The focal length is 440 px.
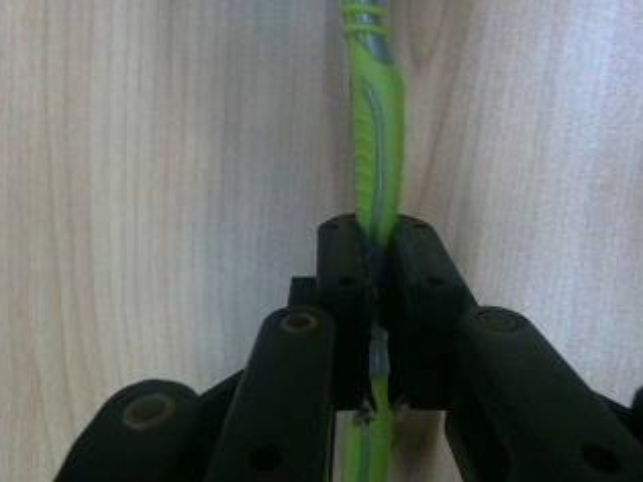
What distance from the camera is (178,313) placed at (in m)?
0.150

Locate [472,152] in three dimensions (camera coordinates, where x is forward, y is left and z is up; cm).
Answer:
(12.0, -4.1, 2.4)

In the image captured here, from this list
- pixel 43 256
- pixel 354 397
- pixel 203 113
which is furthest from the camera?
pixel 43 256

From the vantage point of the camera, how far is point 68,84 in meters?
0.153

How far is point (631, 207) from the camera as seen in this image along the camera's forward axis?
0.111 meters

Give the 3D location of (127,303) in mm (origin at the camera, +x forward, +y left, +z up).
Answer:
(155, 67, -22)

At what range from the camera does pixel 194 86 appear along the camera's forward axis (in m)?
0.140

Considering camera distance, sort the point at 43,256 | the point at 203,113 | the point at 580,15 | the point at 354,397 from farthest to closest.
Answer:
the point at 43,256 > the point at 203,113 > the point at 580,15 > the point at 354,397

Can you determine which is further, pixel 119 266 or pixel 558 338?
pixel 119 266

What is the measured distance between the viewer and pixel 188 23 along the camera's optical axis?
0.138 metres

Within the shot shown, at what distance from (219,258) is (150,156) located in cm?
4.1

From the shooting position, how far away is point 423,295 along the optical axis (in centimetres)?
7.1

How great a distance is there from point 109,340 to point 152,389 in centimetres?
11.1

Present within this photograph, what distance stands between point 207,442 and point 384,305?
0.044 metres

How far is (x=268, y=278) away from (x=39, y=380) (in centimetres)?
10.4

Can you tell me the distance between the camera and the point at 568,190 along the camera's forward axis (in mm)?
114

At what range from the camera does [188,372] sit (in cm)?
15.1

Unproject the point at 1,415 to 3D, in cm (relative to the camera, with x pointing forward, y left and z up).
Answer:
(17.7, 12.7, -6.9)

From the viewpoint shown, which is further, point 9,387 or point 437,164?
point 9,387

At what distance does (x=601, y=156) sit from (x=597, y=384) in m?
0.061

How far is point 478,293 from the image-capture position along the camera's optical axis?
12.3 centimetres

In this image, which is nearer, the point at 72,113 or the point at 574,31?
the point at 574,31

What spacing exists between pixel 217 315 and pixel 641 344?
0.402 feet
